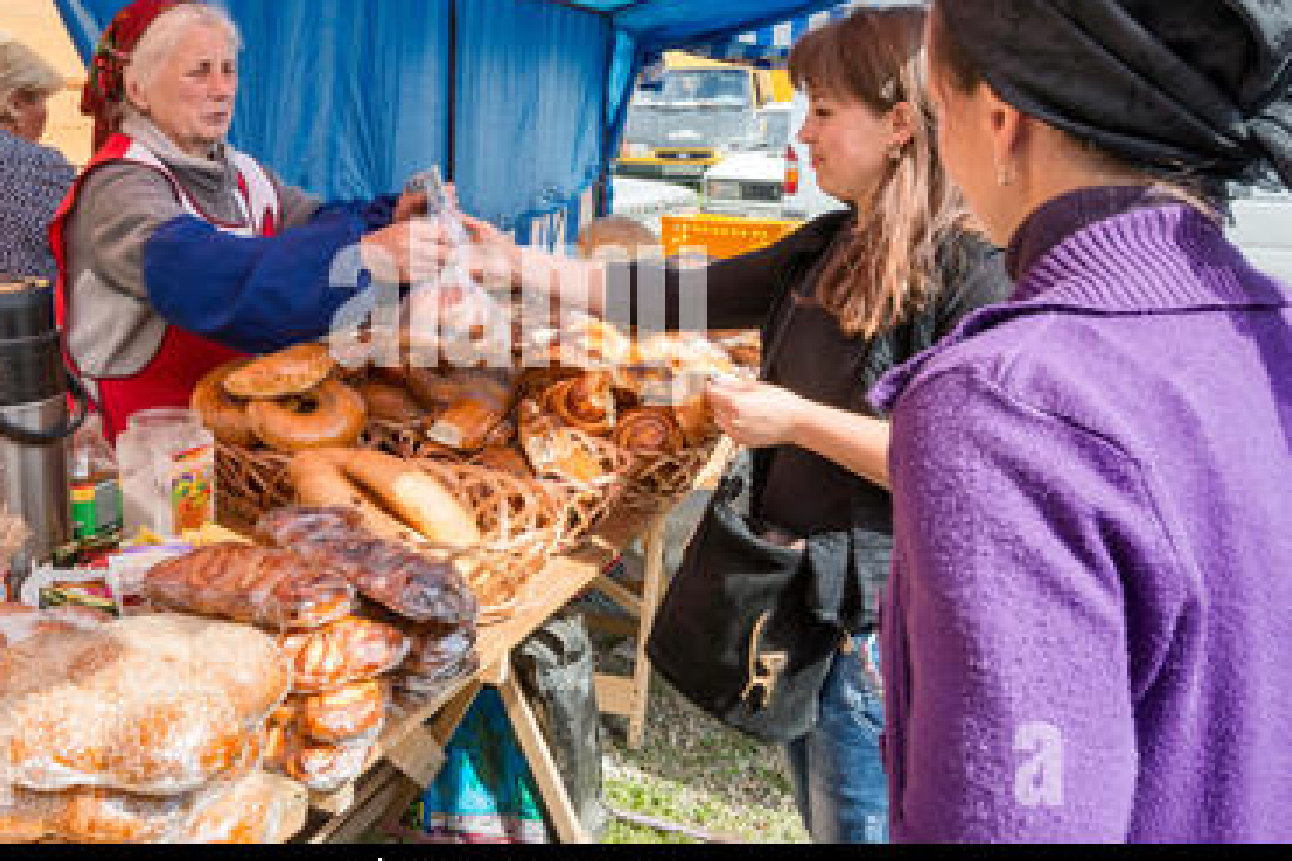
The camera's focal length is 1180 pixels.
The estimated depth of the round loaf of bread seen at x=127, y=705 from the camera is 94.2 cm.
As far as I can tell, the wicker basket seen at x=463, y=477 is 156.7 cm from the camera.
Behind the spot at pixel x=1090, y=684, at a greater camera distance, sits the spot at pixel x=828, y=533, by 73.7 cm.
Of the pair the spot at pixel x=1255, y=71 and the bread in plastic bag seen at x=124, y=813, the one farther out is the bread in plastic bag seen at x=124, y=813.
The camera sees the spot at pixel x=1111, y=313 at a depth of 76.9 cm.
The spot at pixel x=1090, y=684 and the wicker basket seen at x=463, y=477 sit about 94.8 cm from each other.
